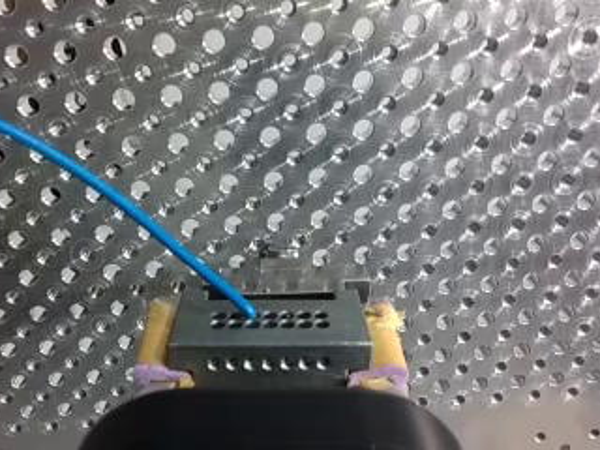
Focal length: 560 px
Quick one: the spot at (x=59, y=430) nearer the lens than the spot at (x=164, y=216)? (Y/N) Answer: N
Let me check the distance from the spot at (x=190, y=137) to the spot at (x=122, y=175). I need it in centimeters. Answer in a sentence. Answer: It comes to 3.5 cm.
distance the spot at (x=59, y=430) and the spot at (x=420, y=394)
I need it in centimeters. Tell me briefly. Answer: About 19.7 cm, straight-line.
